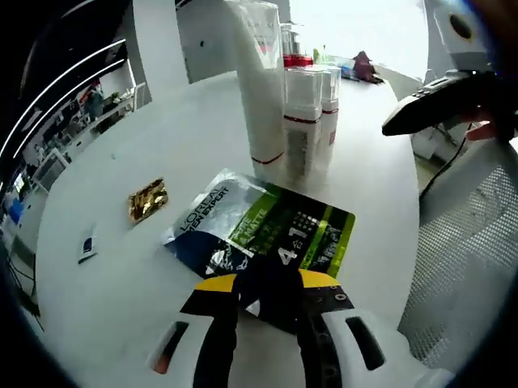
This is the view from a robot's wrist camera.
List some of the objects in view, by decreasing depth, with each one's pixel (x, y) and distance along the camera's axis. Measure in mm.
1. gold foil packet: [142, 204]; 188 mm
2. white plastic tube: [259, 61]; 98 mm

